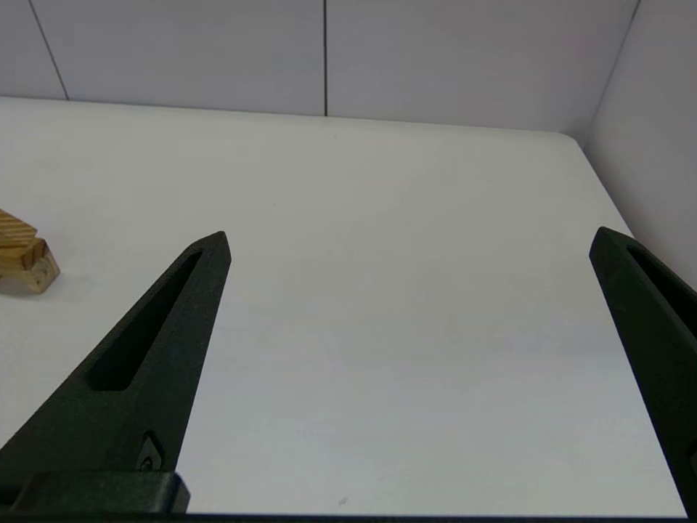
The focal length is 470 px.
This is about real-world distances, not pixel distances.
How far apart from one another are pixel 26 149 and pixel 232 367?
48.7 centimetres

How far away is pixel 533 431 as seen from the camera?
328 millimetres

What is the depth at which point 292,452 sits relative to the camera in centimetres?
31.5

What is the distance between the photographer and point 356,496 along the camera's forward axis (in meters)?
0.29

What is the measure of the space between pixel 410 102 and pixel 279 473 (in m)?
0.57

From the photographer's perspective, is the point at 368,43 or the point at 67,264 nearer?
the point at 67,264

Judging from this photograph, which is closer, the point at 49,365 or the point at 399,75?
the point at 49,365

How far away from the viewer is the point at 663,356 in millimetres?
89

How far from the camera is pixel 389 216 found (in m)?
0.53

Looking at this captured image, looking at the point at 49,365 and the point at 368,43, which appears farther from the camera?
the point at 368,43

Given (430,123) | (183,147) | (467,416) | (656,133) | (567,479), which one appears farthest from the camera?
(430,123)

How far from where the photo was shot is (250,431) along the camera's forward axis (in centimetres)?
32.6

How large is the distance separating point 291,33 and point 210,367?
0.49m

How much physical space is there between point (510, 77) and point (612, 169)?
195mm

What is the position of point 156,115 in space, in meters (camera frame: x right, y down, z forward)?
(-0.291, -0.222, 0.722)

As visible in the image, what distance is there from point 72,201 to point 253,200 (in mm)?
203

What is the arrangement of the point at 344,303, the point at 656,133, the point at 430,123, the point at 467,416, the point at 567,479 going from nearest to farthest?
the point at 567,479
the point at 467,416
the point at 344,303
the point at 656,133
the point at 430,123

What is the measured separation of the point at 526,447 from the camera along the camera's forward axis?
12.58 inches

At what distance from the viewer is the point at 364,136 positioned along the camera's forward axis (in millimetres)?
689

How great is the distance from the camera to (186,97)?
2.386ft

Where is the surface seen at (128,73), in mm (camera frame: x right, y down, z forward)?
(-328, -280, 709)

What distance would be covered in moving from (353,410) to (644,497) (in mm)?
199

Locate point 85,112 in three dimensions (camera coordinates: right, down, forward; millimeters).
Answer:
(-399, -225, 724)
